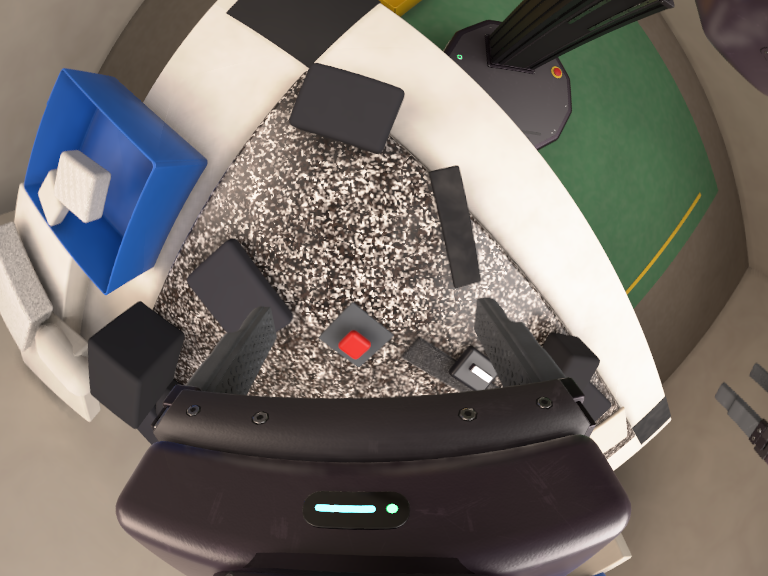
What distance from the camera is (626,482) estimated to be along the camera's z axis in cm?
150.2

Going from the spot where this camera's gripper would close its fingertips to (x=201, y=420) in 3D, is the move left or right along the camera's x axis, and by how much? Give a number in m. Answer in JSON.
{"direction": "left", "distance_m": 0.041}

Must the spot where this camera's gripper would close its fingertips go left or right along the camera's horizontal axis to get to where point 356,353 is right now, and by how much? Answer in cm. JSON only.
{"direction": "left", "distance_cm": 4.2}

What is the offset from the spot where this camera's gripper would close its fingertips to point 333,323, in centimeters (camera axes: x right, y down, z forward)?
(-8.4, 4.6, 37.5)

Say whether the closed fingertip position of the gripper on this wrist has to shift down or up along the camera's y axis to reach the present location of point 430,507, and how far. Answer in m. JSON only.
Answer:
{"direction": "down", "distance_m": 0.022}

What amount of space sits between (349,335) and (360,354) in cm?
4.1

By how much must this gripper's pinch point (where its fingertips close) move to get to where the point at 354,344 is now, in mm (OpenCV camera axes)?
(-45, 80, 352)

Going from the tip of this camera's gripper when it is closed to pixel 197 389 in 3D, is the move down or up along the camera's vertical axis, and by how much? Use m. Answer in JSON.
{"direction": "down", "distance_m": 0.018}

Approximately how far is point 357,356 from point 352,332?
0.154 feet

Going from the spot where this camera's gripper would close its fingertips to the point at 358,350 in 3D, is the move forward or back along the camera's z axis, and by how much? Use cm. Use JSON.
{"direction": "forward", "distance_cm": 35.7}

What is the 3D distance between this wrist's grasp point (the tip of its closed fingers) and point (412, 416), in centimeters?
9.7

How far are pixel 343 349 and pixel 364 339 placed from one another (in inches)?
1.61

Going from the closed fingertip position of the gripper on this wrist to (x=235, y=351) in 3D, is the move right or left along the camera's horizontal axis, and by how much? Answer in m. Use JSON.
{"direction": "left", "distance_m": 0.057}

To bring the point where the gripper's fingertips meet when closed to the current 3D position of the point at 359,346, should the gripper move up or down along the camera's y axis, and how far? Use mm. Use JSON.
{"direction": "down", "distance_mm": 83}

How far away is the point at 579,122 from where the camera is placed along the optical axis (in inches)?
42.48

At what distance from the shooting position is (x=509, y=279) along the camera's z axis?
517mm

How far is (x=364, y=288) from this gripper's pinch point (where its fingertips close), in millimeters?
358

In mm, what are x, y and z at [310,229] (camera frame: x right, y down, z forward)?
(-119, -94, 479)

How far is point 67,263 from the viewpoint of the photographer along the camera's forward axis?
0.43 m

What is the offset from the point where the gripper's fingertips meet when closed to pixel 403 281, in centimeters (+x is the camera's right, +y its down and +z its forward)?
(3.8, -2.8, 35.3)
